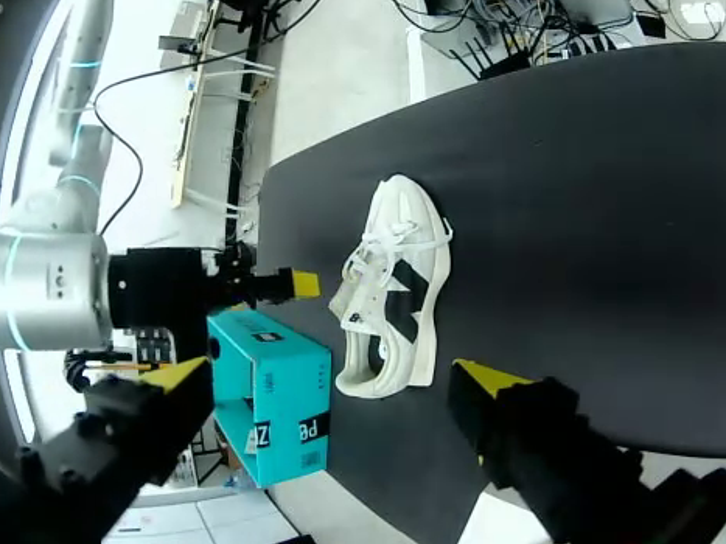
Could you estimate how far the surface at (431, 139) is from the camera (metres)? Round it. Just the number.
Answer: 0.42
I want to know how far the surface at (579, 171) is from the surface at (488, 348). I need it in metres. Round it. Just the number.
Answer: 0.22
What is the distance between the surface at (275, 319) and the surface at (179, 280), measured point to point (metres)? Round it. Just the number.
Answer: 0.59
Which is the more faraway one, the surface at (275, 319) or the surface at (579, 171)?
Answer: surface at (275, 319)
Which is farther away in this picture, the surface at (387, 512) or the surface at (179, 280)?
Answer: surface at (387, 512)
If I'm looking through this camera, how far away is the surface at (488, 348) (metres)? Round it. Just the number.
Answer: 0.36
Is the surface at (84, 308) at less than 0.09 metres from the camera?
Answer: nope
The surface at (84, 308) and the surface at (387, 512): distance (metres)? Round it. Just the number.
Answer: 0.56
